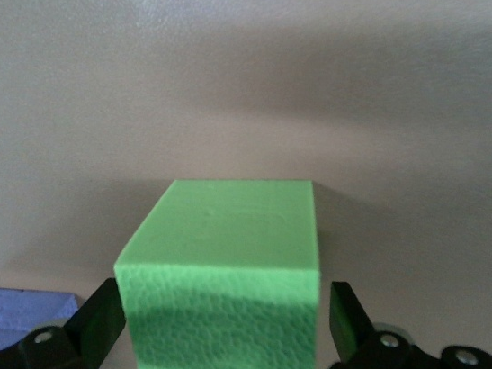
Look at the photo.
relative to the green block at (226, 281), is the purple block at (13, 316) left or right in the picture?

Left.

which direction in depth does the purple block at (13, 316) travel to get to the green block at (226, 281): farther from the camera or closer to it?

Closer.

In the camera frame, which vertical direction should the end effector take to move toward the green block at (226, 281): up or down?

Up.

